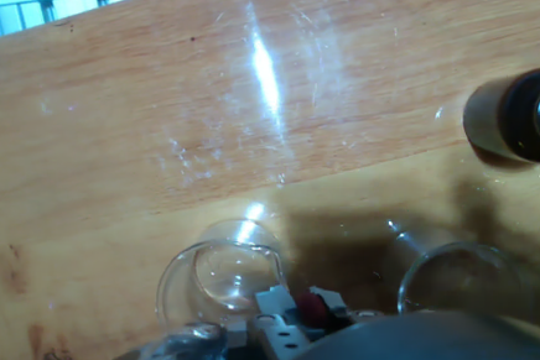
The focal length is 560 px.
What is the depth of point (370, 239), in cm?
40.9
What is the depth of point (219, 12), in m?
0.41
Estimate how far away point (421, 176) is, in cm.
40.1
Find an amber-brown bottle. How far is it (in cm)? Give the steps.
Location: (525, 114)
Edges: (525, 73), (525, 160)
Apparent size = 160 - 73 = 87 px
Real size ≈ 4.9 cm
Depth = focal length * real size / apparent size = 560 * 4.9 / 87 = 31.5 cm
